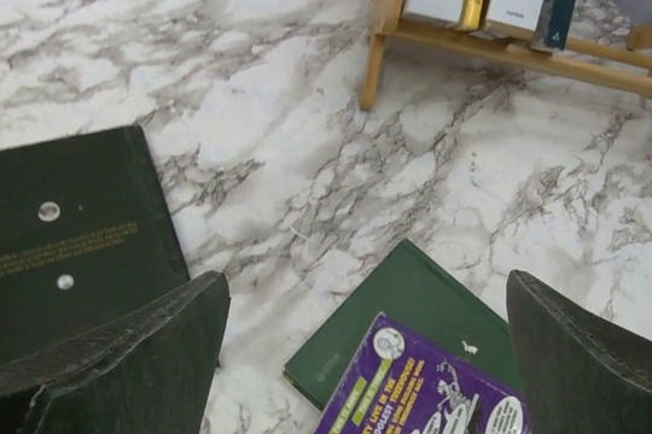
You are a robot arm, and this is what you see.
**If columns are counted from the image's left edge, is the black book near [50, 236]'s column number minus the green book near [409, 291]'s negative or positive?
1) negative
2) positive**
1

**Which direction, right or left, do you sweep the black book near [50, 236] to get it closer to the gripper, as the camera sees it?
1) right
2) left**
1

